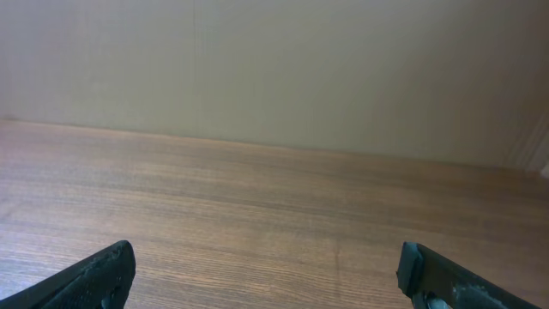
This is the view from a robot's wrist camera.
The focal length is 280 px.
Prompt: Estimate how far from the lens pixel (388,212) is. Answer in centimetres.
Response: 43.7 cm

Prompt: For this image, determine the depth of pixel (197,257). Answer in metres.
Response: 0.332 m

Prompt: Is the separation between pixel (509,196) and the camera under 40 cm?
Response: nope

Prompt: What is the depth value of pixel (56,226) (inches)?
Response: 14.2 in

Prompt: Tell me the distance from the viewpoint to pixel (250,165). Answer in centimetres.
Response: 54.6 cm

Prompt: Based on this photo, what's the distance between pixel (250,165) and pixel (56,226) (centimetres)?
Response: 31.2 cm

